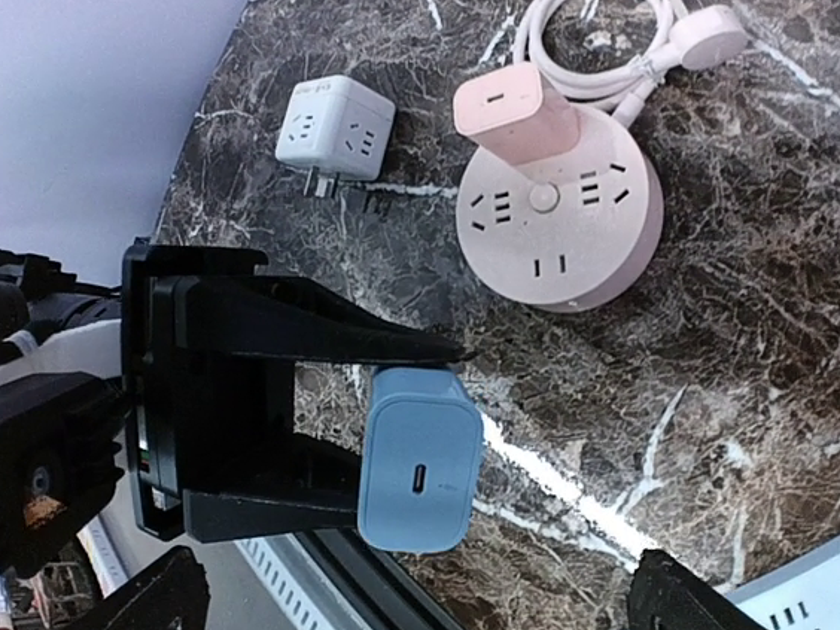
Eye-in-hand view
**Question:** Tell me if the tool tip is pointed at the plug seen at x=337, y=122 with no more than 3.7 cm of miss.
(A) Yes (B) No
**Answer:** B

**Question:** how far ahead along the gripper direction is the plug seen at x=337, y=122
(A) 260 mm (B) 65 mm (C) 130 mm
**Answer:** A

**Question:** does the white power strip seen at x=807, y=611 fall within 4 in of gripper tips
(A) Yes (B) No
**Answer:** B

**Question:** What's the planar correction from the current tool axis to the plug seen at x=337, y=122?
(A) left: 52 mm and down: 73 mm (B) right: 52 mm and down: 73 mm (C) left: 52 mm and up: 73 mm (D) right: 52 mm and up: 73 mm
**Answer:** C

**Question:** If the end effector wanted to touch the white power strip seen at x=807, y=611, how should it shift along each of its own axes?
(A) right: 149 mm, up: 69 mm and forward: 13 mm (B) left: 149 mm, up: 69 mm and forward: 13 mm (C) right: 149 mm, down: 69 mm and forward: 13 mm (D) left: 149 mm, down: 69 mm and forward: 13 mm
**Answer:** C

